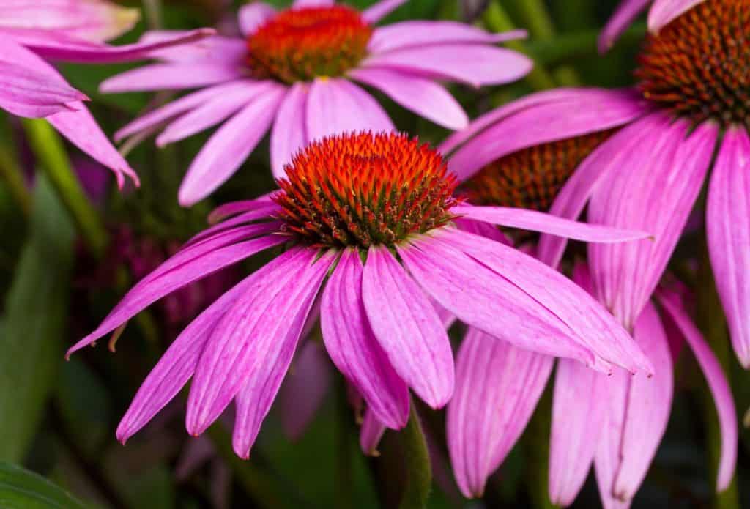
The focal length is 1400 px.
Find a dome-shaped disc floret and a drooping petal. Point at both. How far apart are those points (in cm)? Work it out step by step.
Dome-shaped disc floret: pixel (365, 191), depth ≈ 24.2 cm
Drooping petal: pixel (649, 208), depth ≈ 25.7 cm
Difference across the image ≈ 5.2 cm
Depth difference = 25.7 − 24.2 = 1.5 cm
Straight-line distance = √(difference across the image² + depth difference²) = √(5.2² + 1.5²) = 5.4 cm
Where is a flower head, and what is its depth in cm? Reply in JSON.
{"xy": [362, 290], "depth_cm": 22.3}
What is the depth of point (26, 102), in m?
0.229
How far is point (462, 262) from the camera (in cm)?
22.7
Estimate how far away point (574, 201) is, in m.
0.262
